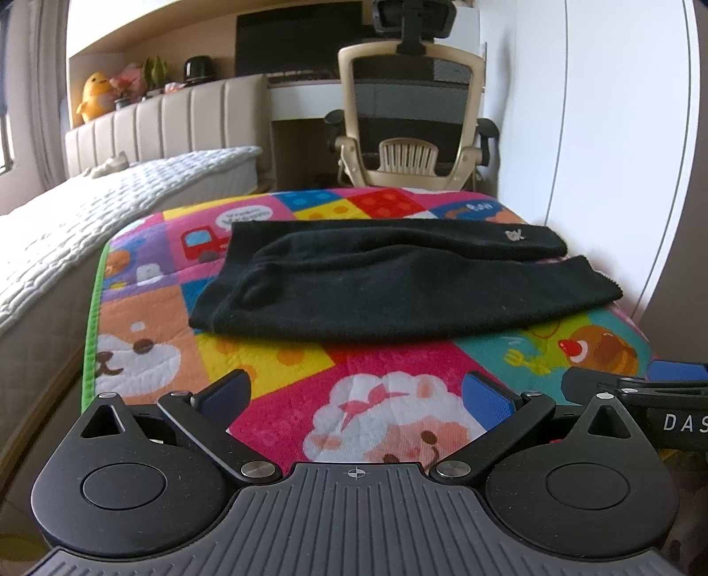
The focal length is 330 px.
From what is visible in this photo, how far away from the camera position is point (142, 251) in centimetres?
39.5

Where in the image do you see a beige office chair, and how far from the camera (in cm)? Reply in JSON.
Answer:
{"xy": [409, 111], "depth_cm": 98.3}

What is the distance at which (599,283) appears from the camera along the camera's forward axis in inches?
12.78

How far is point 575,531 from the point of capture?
0.037m

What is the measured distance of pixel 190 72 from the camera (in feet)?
4.841

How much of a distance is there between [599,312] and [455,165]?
851mm

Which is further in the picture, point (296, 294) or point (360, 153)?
point (360, 153)

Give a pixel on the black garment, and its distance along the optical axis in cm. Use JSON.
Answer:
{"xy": [398, 288], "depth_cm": 32.1}

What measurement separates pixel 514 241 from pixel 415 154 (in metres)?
0.713

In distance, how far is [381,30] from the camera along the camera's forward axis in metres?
0.775

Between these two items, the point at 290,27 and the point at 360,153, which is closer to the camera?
the point at 360,153

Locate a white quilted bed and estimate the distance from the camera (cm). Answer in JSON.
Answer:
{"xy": [89, 208], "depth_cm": 72.7}

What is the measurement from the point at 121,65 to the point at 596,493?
2748 millimetres

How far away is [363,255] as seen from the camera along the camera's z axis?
0.362m

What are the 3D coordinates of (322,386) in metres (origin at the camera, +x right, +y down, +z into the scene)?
(-0.025, 0.067, 0.240)

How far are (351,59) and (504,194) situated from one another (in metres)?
0.651

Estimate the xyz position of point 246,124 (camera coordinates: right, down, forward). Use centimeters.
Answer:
(-46.2, -72.2, 122.6)

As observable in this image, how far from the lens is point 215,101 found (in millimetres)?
1185

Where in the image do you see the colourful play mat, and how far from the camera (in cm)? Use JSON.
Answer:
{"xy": [283, 363], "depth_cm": 25.8}

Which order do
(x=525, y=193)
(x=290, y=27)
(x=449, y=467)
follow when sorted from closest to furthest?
(x=449, y=467), (x=525, y=193), (x=290, y=27)

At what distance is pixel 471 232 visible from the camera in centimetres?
43.6
